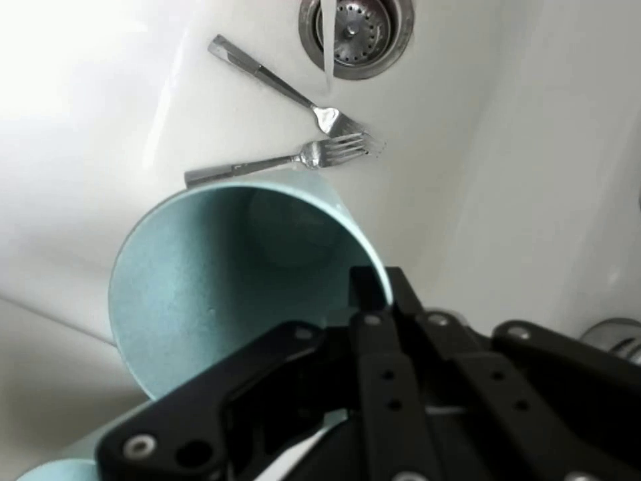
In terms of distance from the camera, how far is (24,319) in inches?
12.72

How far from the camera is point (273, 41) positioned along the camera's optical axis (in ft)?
1.63

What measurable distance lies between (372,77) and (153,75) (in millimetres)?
219

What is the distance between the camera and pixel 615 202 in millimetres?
300

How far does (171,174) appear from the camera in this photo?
49.6 centimetres

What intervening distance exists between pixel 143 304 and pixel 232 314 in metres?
0.05

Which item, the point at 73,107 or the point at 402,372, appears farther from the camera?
the point at 73,107

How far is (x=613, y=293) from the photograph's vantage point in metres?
0.30

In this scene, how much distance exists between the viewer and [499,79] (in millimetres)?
475

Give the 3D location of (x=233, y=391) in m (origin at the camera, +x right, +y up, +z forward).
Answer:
(-0.018, -0.030, 0.097)

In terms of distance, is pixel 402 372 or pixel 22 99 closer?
pixel 402 372

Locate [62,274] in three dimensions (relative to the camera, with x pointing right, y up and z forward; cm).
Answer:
(-17.3, -2.3, 31.8)

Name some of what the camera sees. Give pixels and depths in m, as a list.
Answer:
- held cup (240, 288): 0.217 m
- drain (356, 40): 0.496 m

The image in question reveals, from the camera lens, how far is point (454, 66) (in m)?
0.48

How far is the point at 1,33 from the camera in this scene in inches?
13.14

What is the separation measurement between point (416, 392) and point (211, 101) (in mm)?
456

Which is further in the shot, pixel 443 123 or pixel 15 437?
pixel 443 123

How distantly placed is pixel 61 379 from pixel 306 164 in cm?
29.2
